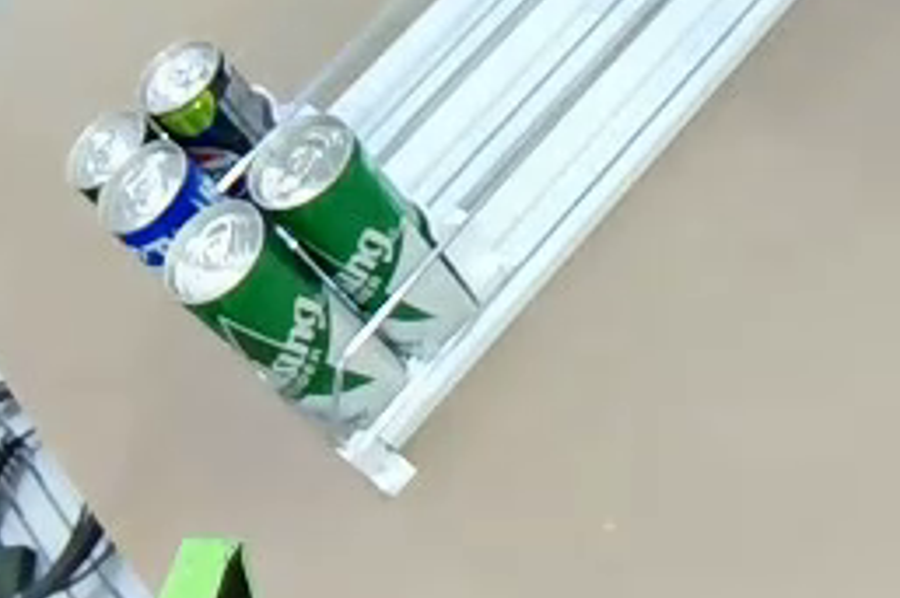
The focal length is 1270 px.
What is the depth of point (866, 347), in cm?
54.6
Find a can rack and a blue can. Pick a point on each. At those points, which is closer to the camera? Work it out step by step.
Can rack: at (572, 29), depth ≈ 72.8 cm
Blue can: at (159, 187), depth ≈ 56.1 cm
Comparison: 56.1 < 72.8
Answer: blue can
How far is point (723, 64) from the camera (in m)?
0.670
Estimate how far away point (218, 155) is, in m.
0.651
